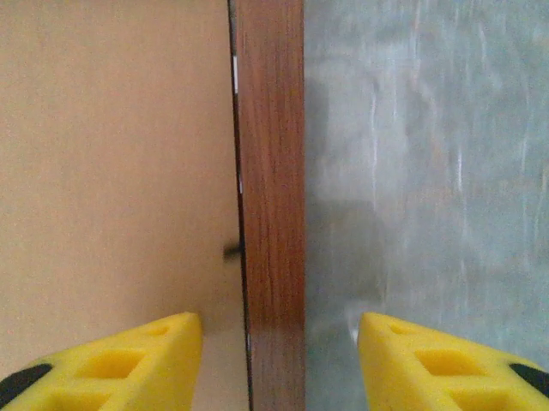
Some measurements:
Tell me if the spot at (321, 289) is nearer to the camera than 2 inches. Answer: no
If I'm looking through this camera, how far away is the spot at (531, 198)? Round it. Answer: 4 inches
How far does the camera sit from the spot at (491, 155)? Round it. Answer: 4 inches
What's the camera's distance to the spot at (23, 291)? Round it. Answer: 4 inches
